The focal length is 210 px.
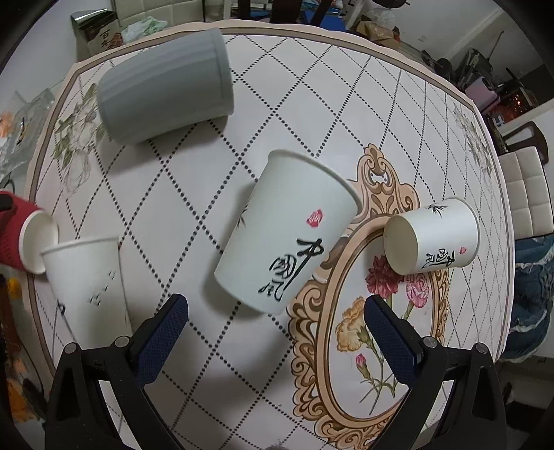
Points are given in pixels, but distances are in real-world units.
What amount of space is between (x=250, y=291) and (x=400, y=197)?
0.186m

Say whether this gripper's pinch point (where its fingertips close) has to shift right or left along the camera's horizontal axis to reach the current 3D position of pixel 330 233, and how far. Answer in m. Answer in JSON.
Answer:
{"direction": "right", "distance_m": 0.031}

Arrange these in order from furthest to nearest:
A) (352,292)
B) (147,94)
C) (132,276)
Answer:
(352,292) → (132,276) → (147,94)

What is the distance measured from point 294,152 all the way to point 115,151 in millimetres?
179

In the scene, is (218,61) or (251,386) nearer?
(218,61)

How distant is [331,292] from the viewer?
0.177m

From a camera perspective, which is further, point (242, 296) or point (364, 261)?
point (364, 261)

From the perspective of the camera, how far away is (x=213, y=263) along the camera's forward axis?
16.4cm

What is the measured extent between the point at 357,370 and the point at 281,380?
7.9 centimetres

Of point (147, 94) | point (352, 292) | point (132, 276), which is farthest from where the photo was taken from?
point (352, 292)

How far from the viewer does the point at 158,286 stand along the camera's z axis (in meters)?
0.155

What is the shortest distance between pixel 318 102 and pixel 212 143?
0.121 meters

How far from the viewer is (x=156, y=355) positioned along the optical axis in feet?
0.229

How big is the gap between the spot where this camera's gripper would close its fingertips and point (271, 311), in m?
0.012

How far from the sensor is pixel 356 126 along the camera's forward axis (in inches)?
7.86

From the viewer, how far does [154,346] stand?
70 millimetres

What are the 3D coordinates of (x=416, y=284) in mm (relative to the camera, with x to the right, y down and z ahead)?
(155, 54, 195)

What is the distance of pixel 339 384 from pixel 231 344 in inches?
4.64

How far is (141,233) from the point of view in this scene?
0.512 feet

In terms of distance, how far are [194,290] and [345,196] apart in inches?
5.17

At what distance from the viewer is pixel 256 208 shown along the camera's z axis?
0.121m

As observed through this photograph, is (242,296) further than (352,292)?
No

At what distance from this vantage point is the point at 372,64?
22.3cm

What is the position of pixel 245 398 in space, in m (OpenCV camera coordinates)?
(-0.027, 0.151, 0.155)

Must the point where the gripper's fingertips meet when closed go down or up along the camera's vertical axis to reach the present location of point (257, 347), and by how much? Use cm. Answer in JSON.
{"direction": "down", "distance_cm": 5.8}

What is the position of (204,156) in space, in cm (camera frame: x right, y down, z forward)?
(-6.2, -6.9, 17.1)

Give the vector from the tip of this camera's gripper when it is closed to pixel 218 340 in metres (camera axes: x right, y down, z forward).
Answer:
(-0.048, 0.051, 0.029)
